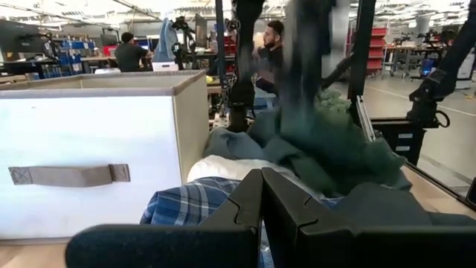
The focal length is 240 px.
Counting only the direction the gripper points, the white box at (88, 120) is ahead of the jaw tips by 18.6cm.
Relative to where the gripper currently aims, the plaid shirt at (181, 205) lies 5.4cm left and 5.5cm down.
The sideways correction needed to align the end effector with the white box at (88, 120) is 19.7cm left.
